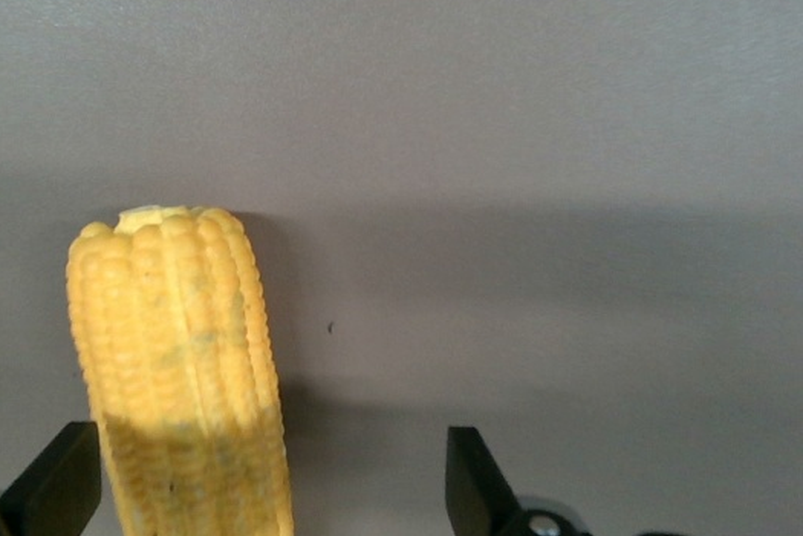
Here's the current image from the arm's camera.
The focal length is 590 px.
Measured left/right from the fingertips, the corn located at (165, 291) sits 2.6 cm to the left.
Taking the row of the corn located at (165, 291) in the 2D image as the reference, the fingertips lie below it.
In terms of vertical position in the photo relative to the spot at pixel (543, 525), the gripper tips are further up.
